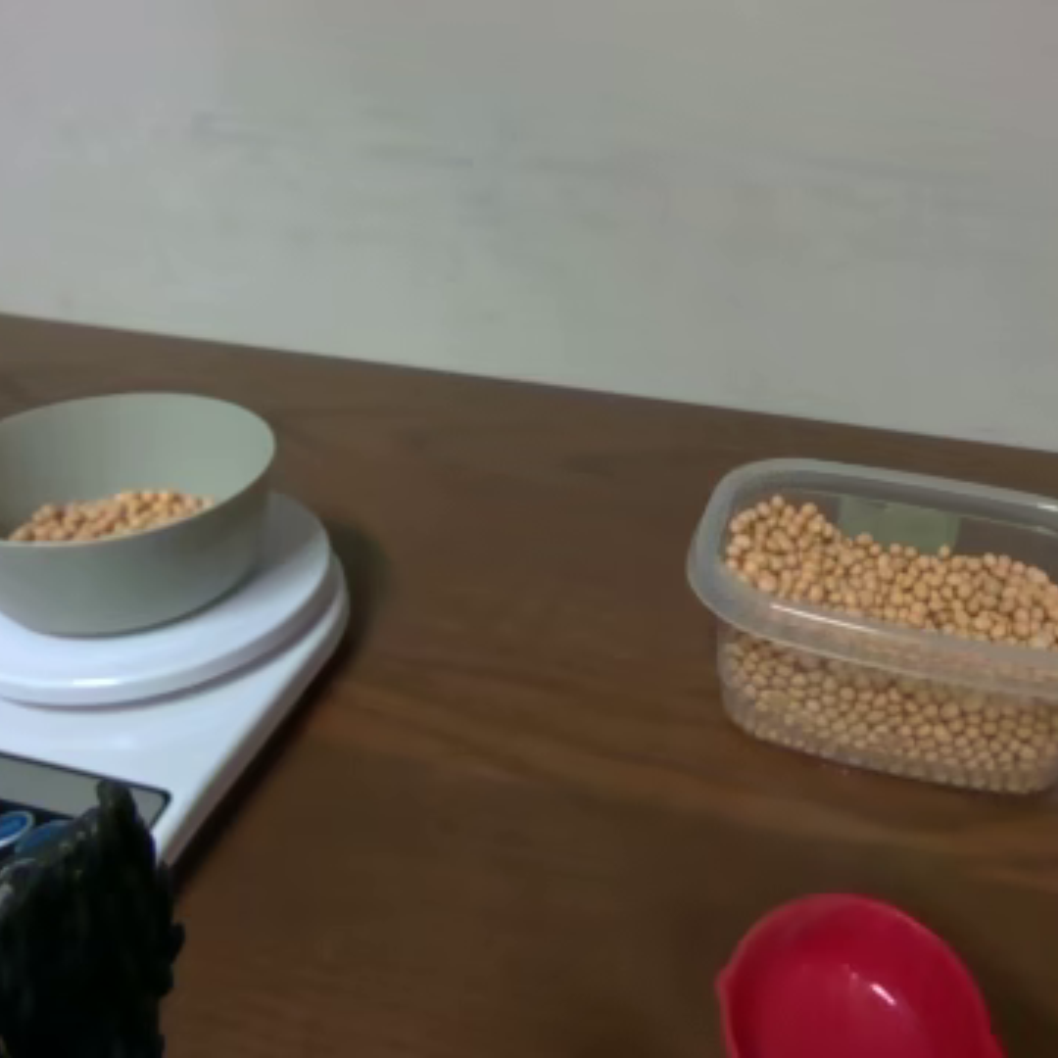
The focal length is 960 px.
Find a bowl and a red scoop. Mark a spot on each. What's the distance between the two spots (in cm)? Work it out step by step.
Bowl: at (80, 451), depth ≈ 38.6 cm
Red scoop: at (844, 985), depth ≈ 25.4 cm
Offset across the image ≈ 31.7 cm
Depth offset = 38.6 - 25.4 = 13.2 cm
Distance = √(offset across the image² + depth offset²) = √(31.7² + 13.2²) = 34.3 cm
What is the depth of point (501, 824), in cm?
31.7
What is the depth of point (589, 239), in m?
0.591
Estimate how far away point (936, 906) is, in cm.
29.7
